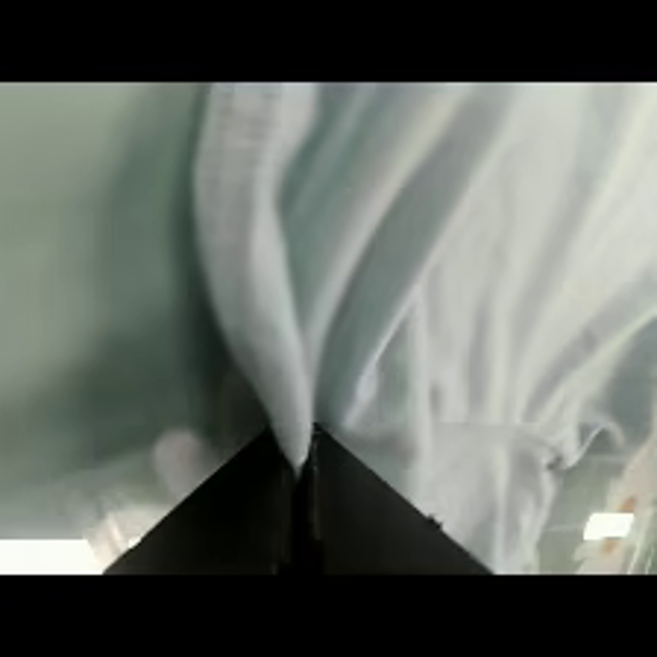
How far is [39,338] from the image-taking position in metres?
0.128

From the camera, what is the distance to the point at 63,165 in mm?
120

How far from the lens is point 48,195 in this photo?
0.394 feet

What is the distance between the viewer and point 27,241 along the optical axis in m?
0.121

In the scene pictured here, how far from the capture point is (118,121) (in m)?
0.123

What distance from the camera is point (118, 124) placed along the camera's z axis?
12.4cm

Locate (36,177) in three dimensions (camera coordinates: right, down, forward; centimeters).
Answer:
(-4.5, -2.7, 11.8)

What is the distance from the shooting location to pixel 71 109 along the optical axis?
118 millimetres

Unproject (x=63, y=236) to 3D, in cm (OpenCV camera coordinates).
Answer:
(-4.3, -1.8, 12.4)

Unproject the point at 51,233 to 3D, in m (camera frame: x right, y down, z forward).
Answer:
(-0.044, -0.019, 0.122)

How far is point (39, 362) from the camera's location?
129 mm

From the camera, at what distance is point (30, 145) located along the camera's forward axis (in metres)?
0.116
